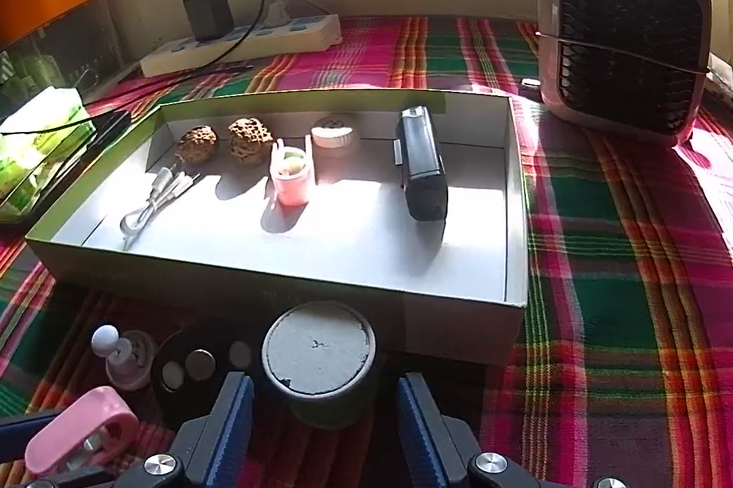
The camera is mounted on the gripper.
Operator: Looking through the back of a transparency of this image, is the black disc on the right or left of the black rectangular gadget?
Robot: Right
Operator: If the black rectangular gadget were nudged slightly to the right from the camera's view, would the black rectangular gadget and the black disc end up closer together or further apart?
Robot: Further apart
